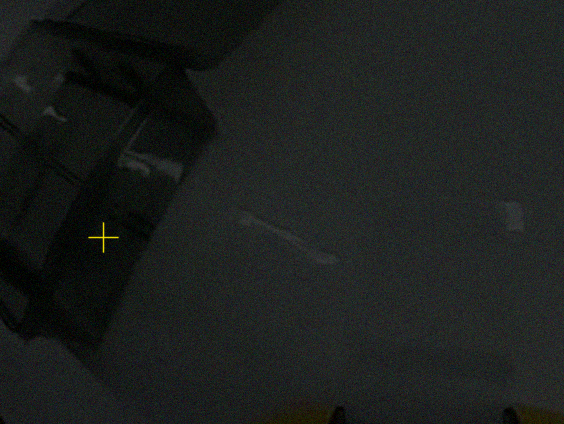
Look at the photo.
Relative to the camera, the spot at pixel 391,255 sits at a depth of 13.8cm.
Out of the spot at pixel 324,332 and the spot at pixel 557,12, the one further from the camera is the spot at pixel 557,12.
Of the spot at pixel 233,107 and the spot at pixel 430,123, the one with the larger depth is the spot at pixel 233,107.
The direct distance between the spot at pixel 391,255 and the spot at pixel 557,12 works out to 15.1cm.
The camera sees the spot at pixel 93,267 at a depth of 14.6cm.
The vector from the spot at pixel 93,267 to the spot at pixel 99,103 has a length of 11.5cm.
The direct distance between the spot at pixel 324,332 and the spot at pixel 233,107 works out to 10.6cm.
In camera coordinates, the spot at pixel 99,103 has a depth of 22.0cm.
